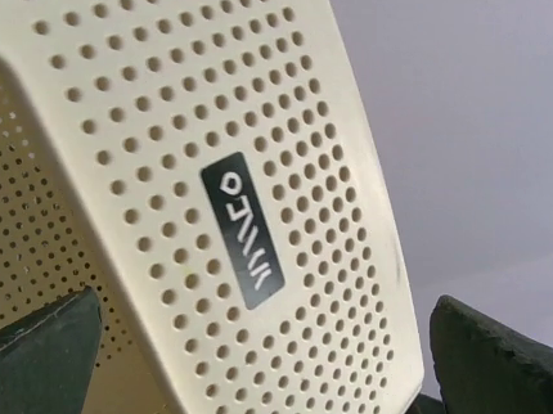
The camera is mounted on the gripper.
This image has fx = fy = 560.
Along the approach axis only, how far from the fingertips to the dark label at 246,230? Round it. 5 cm
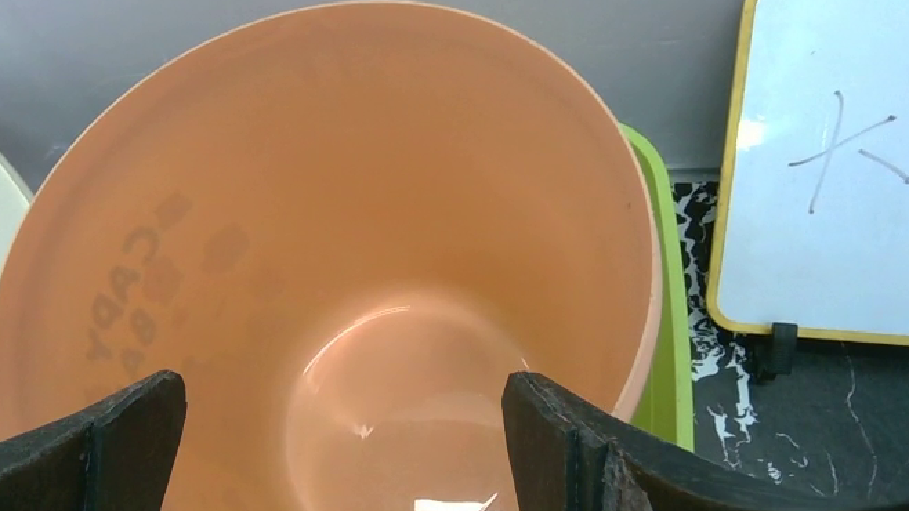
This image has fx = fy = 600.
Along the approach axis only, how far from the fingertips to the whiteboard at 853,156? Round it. 20 cm
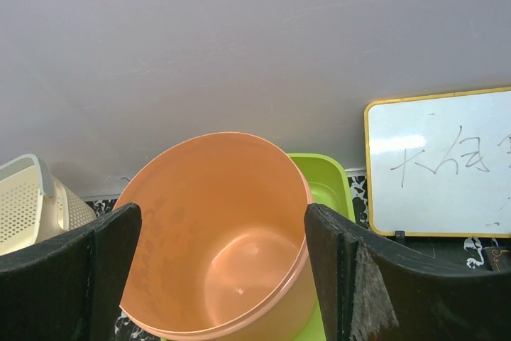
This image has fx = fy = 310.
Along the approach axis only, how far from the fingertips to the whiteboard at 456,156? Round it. 22 cm
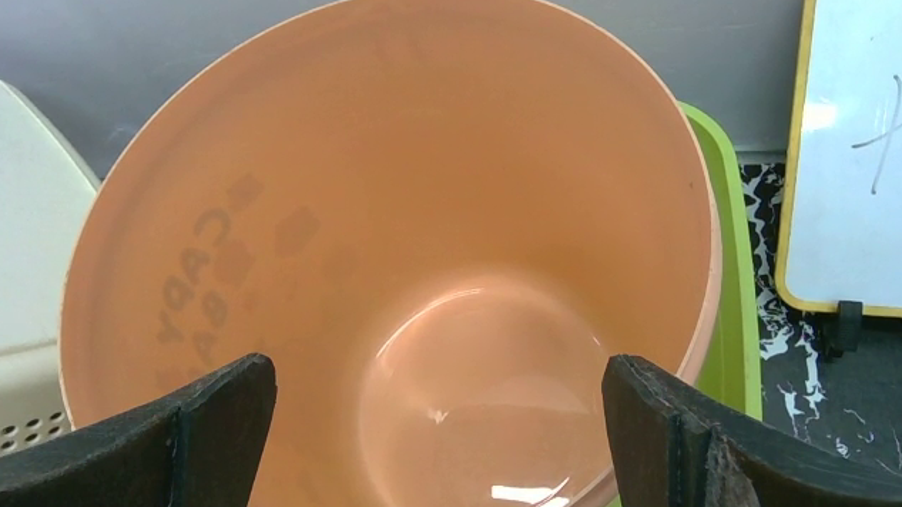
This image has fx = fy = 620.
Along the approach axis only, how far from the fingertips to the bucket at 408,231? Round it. 20 cm
